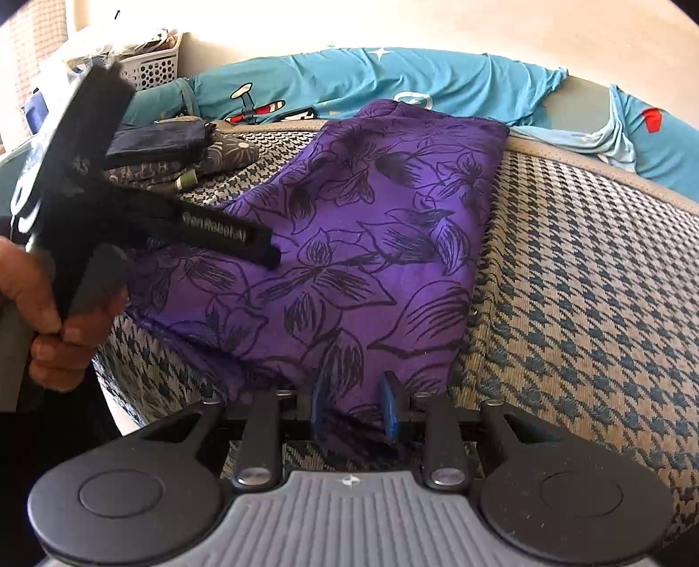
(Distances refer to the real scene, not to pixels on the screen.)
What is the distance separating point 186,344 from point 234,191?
10.39 inches

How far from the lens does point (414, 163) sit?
0.345 metres

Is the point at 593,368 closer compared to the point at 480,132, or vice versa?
the point at 593,368

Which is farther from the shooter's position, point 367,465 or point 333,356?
point 333,356

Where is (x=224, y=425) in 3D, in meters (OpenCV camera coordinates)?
(-0.034, 0.038, 0.078)

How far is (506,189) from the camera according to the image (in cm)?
36.0

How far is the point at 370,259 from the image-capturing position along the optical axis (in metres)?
0.244

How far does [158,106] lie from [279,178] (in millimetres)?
590

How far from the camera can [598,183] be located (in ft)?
1.259

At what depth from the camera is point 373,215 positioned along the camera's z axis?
295mm

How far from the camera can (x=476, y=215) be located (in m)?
0.273

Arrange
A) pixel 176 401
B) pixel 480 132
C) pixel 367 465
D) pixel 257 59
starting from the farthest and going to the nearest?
pixel 257 59 > pixel 480 132 > pixel 176 401 > pixel 367 465

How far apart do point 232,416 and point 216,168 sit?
1.454ft

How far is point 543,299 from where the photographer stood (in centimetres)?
21.1

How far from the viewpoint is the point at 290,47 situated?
25.14 inches

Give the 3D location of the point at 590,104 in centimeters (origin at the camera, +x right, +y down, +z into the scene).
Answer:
(41.8, -32.1, 39.7)

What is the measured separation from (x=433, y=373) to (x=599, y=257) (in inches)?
9.12

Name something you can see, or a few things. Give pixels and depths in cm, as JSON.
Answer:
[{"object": "white perforated basket", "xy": [154, 62], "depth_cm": 62.8}]
